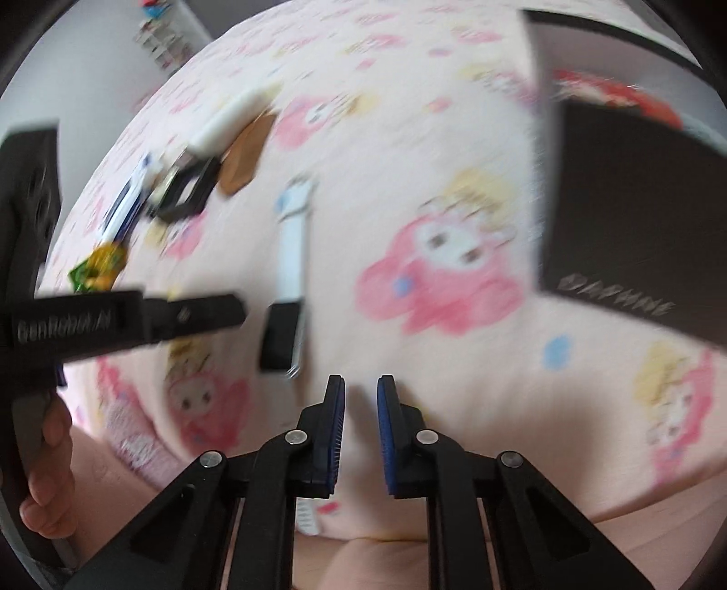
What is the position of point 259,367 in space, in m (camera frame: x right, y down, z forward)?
(-0.055, 0.032, 0.145)

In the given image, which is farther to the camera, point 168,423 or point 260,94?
point 260,94

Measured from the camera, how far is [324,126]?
19.1 cm

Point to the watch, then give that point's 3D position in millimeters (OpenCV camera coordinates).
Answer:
(291,253), at (-41, -34, 161)

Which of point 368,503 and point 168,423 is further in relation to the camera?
point 168,423

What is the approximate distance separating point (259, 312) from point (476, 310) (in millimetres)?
119

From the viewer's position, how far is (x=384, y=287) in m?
0.14

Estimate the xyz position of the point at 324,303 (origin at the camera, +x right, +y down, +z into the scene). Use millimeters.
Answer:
(-19, -4, 147)

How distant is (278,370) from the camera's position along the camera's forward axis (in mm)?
140

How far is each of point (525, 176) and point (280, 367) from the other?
0.609 feet

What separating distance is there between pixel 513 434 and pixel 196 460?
130 millimetres

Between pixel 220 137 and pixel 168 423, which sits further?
pixel 220 137

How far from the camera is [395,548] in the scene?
115mm

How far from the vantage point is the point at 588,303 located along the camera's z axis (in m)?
0.12

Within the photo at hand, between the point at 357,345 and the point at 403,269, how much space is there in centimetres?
4.5

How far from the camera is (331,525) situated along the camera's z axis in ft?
0.43

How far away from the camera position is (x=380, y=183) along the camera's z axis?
0.16 metres

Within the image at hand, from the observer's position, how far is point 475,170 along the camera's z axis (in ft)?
0.47
